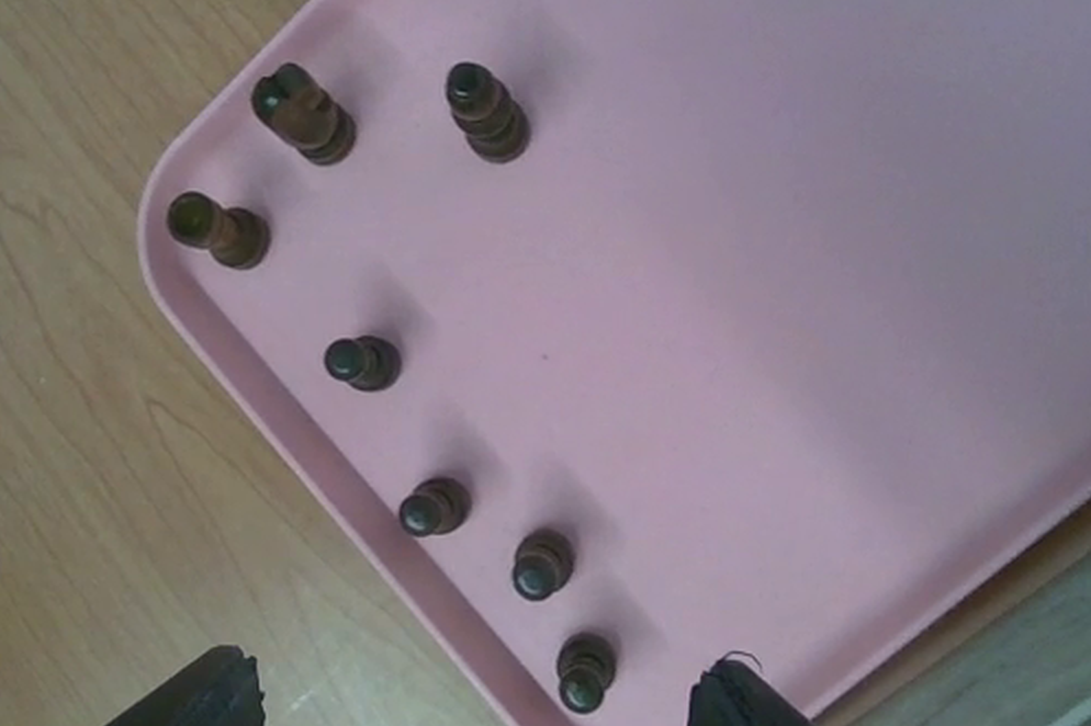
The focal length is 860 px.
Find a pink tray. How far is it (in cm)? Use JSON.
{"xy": [802, 323], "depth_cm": 21.4}
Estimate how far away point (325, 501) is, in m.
0.226
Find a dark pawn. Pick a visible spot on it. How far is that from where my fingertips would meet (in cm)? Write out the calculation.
Where the fingertips would meet: at (482, 702), depth ≈ 9.5 cm
Dark pawn: at (495, 123), depth ≈ 20.3 cm
Forward = object depth - fingertip depth = 20.3 - 9.5 = 10.8 cm
Right of the fingertips ≈ 0.4 cm
Down from the fingertips ≈ -9.9 cm
Straight-line distance = √(forward² + right² + down²) = √(10.8² + 0.4² + (-9.9)²) = 14.7 cm
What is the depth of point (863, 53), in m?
0.213
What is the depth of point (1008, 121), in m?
0.206
